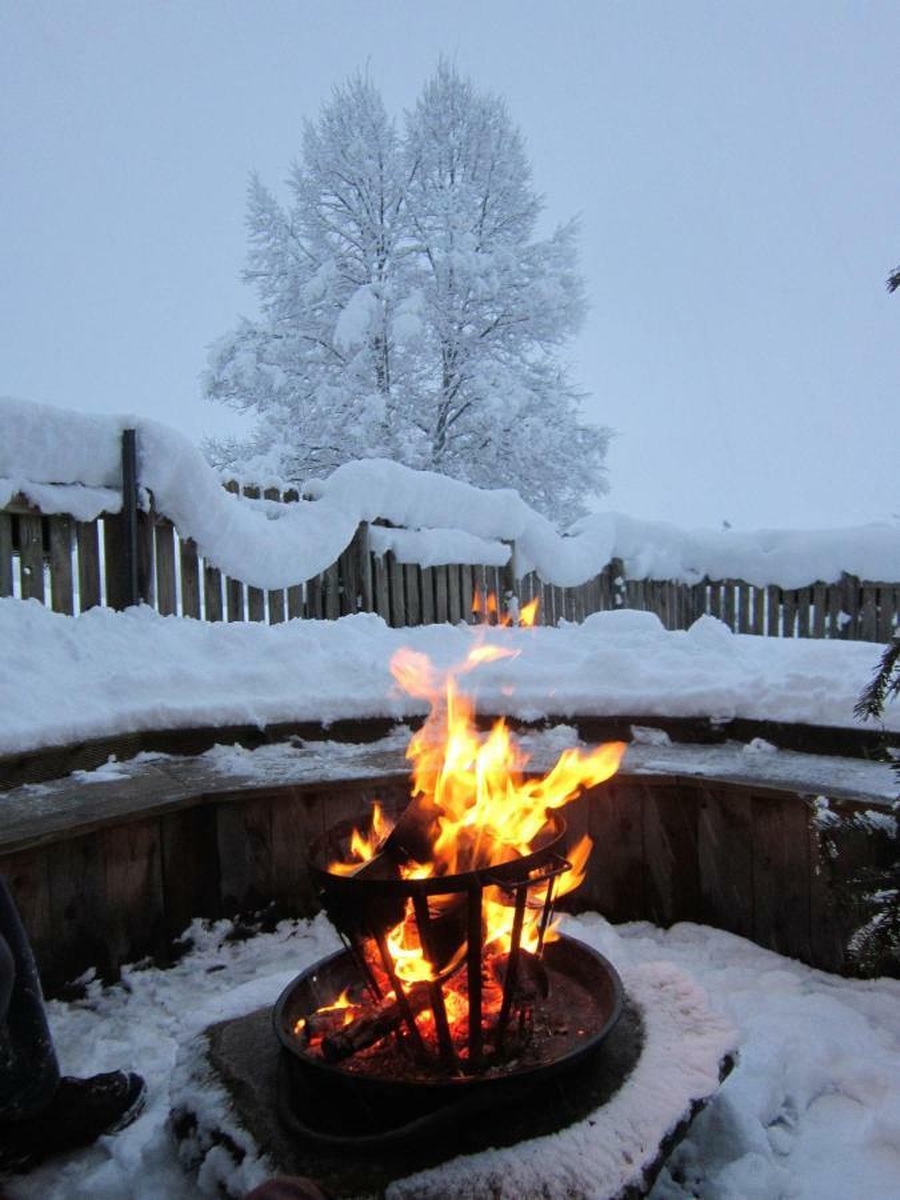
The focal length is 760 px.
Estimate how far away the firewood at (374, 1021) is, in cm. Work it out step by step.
Edges: (322, 1055), (429, 998)
True span ≈ 26.4 cm
Apparent span = √((429 - 322)² + (1055 - 998)²) = 121 px
Depth = focal length × true span / apparent span = 760 × 26.4 / 121 = 165.8 cm
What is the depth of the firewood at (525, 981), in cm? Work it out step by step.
Edges: (494, 978), (548, 978)
True span ≈ 13.0 cm
Apparent span = 548 - 494 = 54 px
Depth = focal length × true span / apparent span = 760 × 13.0 / 54 = 183.0 cm
